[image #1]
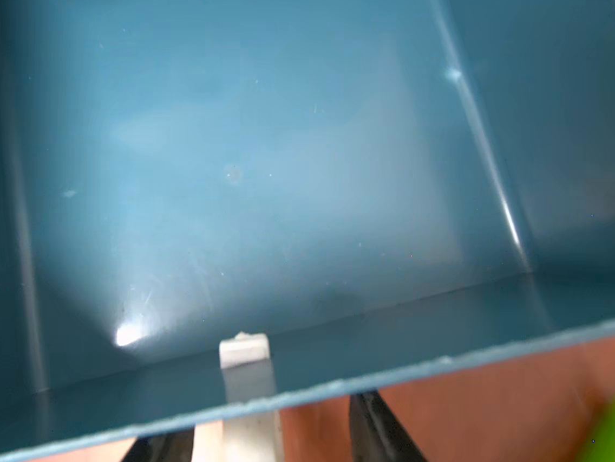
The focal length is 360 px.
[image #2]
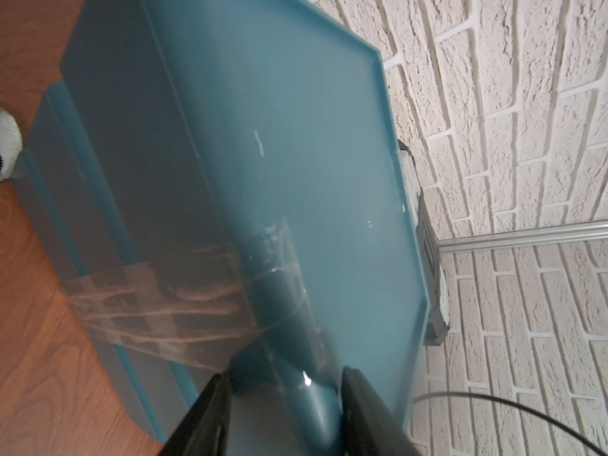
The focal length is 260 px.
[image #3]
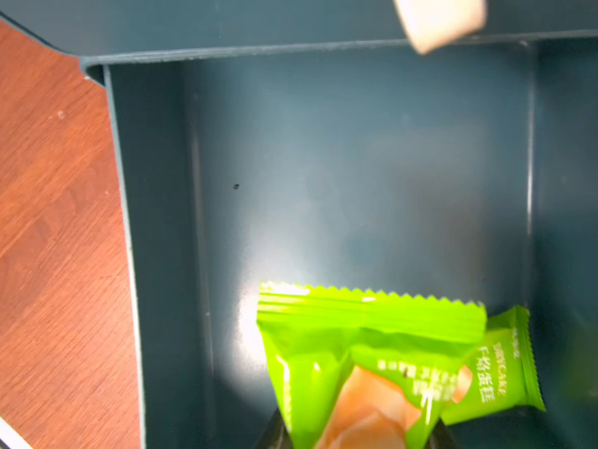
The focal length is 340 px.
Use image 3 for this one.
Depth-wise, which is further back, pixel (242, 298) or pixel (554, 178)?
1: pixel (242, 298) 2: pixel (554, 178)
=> 1: pixel (242, 298)
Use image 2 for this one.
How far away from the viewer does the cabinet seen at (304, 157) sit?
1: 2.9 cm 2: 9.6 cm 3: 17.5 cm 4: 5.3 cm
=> 2: 9.6 cm
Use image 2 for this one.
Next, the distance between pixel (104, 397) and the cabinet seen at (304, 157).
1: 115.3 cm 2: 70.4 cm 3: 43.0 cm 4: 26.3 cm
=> 4: 26.3 cm
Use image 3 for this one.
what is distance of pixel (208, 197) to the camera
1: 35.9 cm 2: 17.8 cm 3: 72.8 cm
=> 2: 17.8 cm
